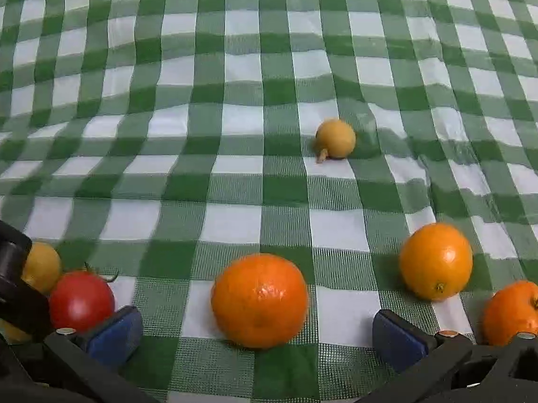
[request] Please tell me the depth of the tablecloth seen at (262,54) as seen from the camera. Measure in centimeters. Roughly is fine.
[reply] ~29 centimeters
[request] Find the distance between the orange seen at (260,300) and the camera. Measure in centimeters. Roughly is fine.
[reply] ~13 centimeters
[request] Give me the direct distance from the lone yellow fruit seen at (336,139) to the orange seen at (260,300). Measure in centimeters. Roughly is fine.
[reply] ~15 centimeters
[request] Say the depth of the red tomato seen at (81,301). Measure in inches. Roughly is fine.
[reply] ~5 inches
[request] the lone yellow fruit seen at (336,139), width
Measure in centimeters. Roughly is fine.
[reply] ~3 centimeters
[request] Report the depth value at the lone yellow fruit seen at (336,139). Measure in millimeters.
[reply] ~236 millimeters
